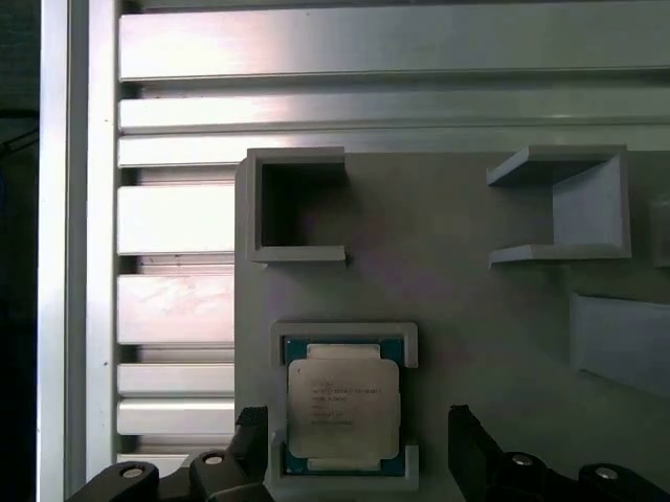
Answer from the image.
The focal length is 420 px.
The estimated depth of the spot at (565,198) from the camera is 16.6 cm.
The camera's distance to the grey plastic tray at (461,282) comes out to 17.6 cm.
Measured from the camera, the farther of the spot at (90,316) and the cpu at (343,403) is the spot at (90,316).
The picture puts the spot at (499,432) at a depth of 17.4 cm.
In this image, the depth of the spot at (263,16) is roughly 18.8 cm.
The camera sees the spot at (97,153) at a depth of 18.9 cm.
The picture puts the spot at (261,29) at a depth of 18.8 cm.
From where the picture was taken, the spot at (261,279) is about 17.8 cm away.
